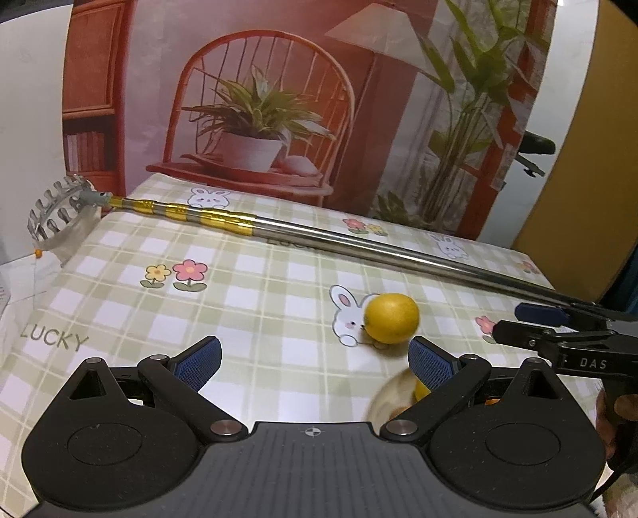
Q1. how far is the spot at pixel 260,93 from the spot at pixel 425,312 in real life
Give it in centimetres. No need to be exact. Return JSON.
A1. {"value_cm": 55}

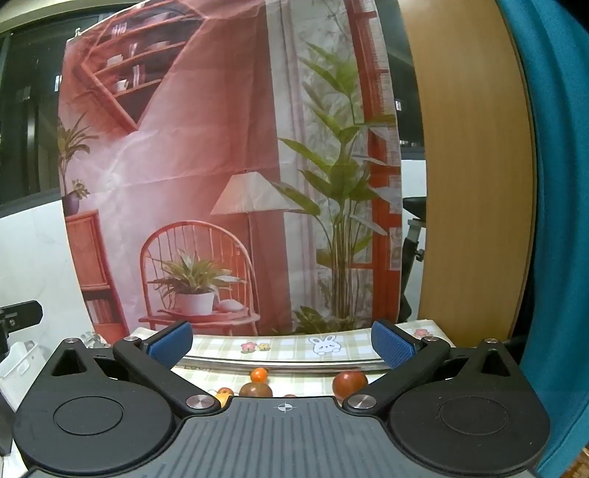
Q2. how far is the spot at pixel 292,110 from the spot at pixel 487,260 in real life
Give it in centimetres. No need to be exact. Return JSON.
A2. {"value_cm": 69}

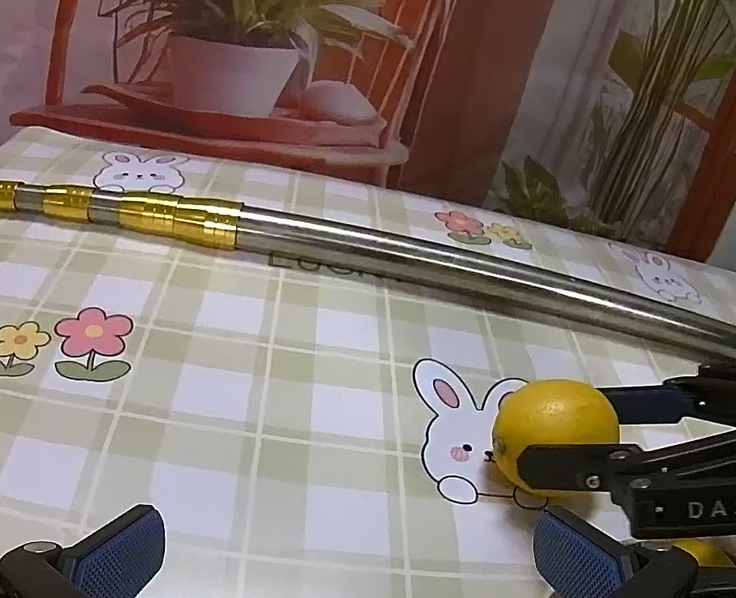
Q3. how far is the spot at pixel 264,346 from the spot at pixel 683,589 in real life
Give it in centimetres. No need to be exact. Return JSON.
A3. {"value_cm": 25}

